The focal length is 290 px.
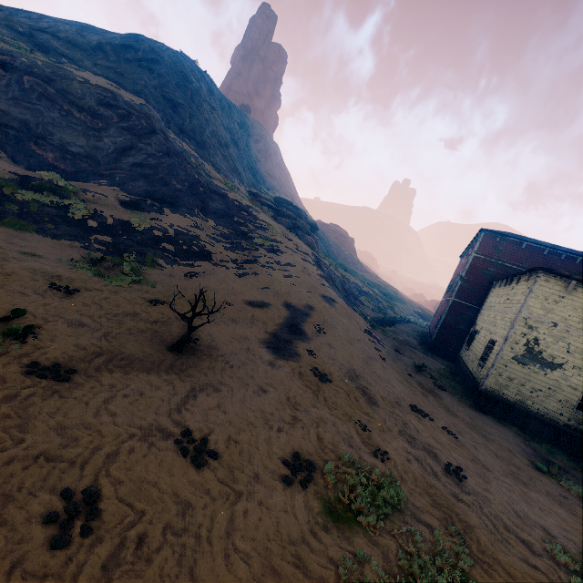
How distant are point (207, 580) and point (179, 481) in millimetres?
1331

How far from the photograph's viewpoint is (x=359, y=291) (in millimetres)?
40812

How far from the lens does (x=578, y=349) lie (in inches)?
500

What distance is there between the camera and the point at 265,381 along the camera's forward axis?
8.36m

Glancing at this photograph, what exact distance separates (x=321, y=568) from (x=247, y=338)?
7598 mm

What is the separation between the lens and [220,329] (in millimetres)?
10805

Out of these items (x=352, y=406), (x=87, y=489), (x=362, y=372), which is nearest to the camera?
(x=87, y=489)

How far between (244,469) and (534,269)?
1521 centimetres

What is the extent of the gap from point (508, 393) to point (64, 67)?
35.3 metres

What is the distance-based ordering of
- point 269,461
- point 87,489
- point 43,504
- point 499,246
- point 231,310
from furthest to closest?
point 499,246
point 231,310
point 269,461
point 87,489
point 43,504

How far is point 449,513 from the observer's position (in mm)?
5914

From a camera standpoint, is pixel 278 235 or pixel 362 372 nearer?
pixel 362 372

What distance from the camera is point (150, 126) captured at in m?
23.2

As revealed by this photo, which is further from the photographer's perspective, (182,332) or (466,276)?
(466,276)

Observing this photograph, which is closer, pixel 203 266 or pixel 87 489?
pixel 87 489

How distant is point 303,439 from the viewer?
6.45m

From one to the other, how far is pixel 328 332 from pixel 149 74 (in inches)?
1434

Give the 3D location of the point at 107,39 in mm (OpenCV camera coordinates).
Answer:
(-20003, -27312, 31609)

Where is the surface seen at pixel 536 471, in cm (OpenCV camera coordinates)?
(812, 597, 968)

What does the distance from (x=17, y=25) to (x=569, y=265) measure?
5220cm

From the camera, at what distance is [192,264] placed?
16172mm

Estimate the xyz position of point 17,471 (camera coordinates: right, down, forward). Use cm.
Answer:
(-338, 222, 360)

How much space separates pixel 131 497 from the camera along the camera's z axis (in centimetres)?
383
